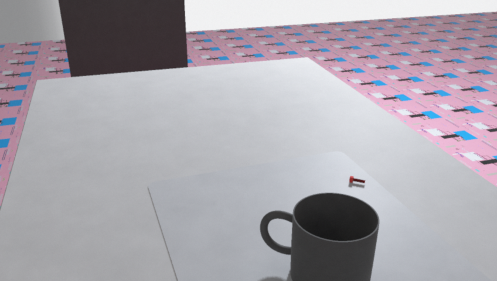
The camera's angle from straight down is 64 degrees.
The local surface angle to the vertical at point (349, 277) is 1 degree.
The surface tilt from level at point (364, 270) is 89 degrees.
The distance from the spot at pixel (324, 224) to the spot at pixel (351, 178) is 186 mm.
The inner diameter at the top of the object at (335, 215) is 95 mm.
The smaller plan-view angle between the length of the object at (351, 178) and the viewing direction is 70 degrees.
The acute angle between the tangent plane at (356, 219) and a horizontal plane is 90 degrees.
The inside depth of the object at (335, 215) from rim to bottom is 83 mm.
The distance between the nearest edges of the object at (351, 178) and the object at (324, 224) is 176 mm.
